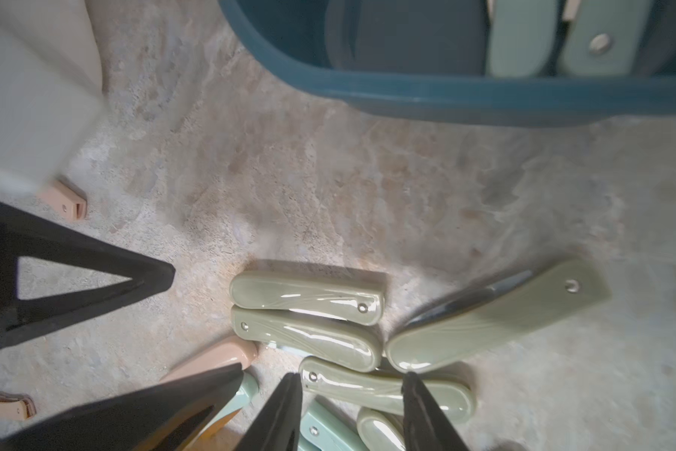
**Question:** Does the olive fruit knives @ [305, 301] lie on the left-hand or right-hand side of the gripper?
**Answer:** left

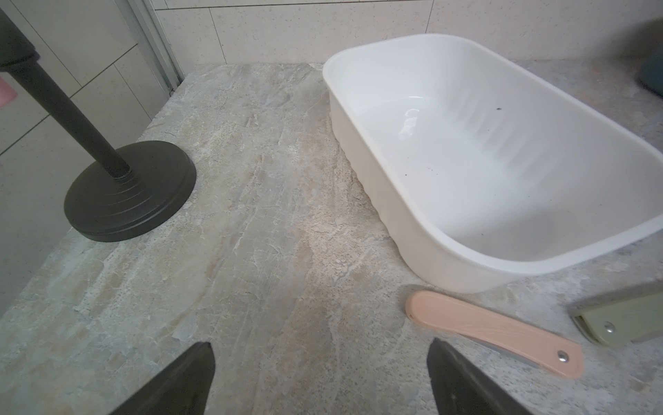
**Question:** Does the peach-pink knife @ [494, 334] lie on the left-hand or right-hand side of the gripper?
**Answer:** right

